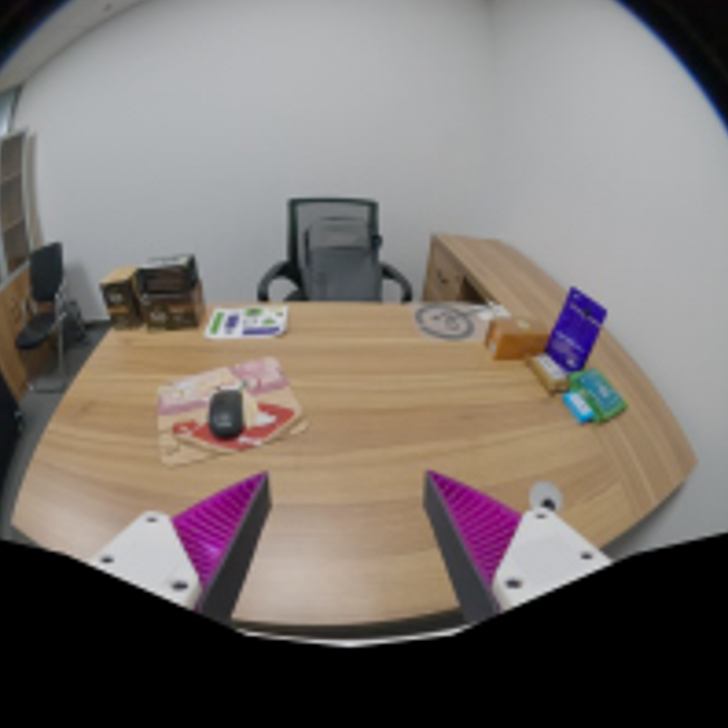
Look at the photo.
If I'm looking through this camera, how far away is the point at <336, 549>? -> It's about 0.365 meters away.
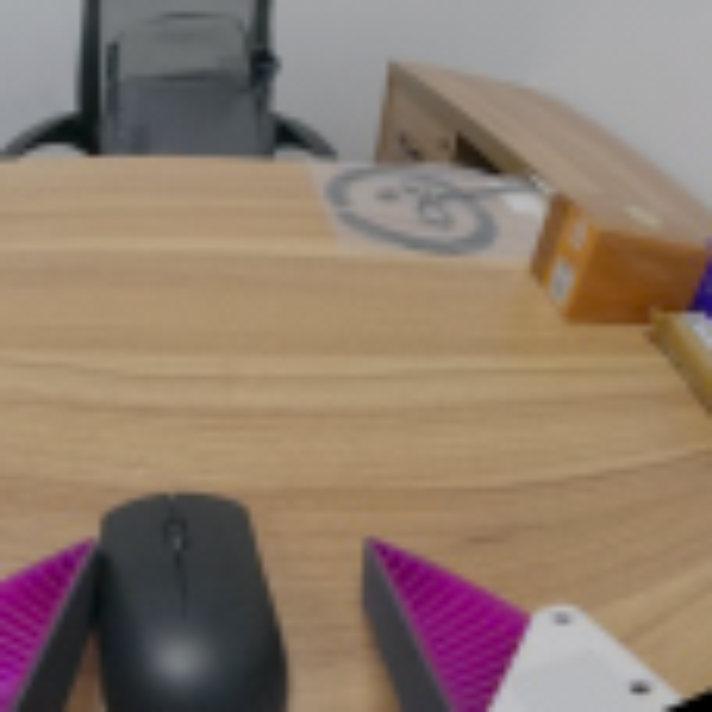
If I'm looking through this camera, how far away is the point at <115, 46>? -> It's about 0.872 meters away.
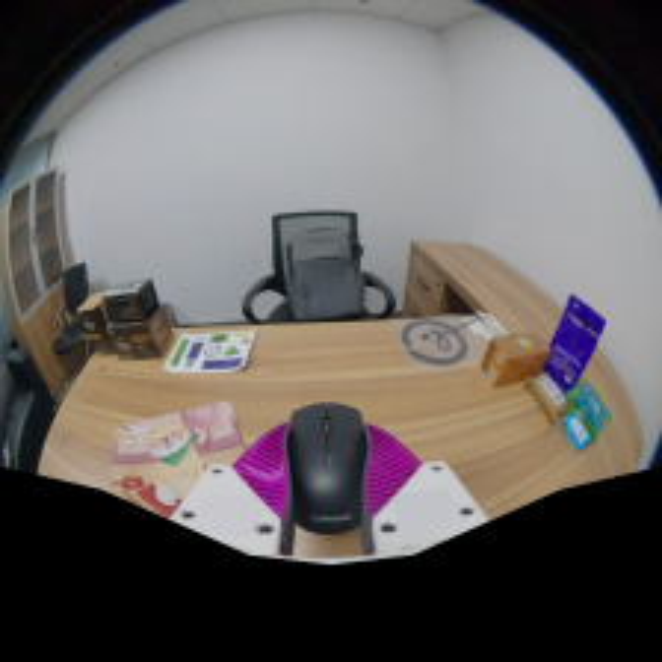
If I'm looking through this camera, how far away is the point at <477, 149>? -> It's about 1.053 meters away.
